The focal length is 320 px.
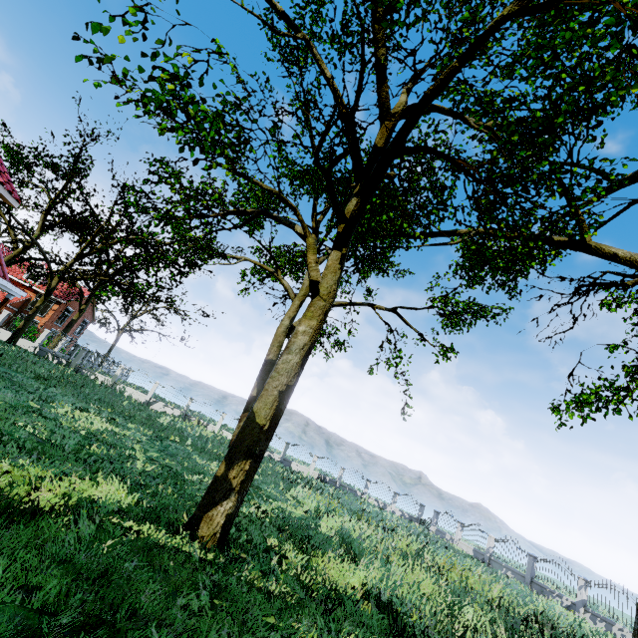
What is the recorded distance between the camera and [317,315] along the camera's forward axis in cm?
838

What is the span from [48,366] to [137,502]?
2078cm

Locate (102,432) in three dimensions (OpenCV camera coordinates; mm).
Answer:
(-7524, 3927, 11070)

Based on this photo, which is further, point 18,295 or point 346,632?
point 18,295

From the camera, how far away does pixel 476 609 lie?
30.6ft

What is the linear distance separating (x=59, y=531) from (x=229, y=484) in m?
2.95

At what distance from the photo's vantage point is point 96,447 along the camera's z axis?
8.95 metres

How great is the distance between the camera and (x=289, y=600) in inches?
207

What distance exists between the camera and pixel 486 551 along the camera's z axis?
24000mm

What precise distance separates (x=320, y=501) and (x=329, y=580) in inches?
421

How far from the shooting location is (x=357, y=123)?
770cm

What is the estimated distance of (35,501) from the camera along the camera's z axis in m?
4.57

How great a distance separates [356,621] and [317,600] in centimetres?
70

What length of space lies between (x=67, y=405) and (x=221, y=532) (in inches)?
397

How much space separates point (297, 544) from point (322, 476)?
24150 mm

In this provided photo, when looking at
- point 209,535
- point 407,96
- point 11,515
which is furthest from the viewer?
point 407,96

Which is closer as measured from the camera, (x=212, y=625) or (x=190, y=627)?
(x=190, y=627)

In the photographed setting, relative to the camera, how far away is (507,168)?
30.8ft

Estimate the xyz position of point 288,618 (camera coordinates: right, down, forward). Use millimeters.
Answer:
(-438, 4314, 4594)

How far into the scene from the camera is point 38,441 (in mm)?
7312

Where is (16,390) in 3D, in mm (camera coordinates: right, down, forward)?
(-10173, 2397, 10727)

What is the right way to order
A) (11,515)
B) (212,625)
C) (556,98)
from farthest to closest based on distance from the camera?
(556,98), (11,515), (212,625)

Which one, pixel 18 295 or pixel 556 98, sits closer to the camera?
pixel 556 98
